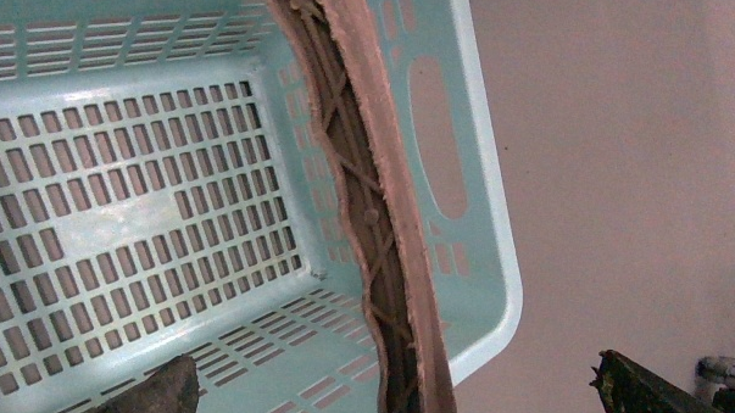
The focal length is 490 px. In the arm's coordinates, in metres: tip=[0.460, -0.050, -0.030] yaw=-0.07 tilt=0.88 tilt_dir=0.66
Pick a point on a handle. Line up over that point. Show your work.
Handle: at (382, 273)
Going straight down, the gripper lands at: (373, 349)
Offset right in the image ≈ -0.001 m
Offset up in the image ≈ 0.017 m
Image right, in the arm's axes = (cos(yaw), sin(yaw)) = (cos(-0.07), sin(-0.07)) = (0.998, -0.070)
Image up, in the arm's axes = (-sin(yaw), cos(yaw)) = (0.070, 0.998)
Move = offset right · image right + offset up · image up = -0.001 · (0.998, -0.070) + 0.017 · (0.070, 0.998) = (0.000, 0.017) m
Target = tip + move = (0.460, -0.050) + (0.000, 0.017) = (0.460, -0.033) m
Distance to move = √(0.000² + 0.017²) = 0.017 m
Lined up already (within 0.02 m)? 0.017 < 0.02, so yes
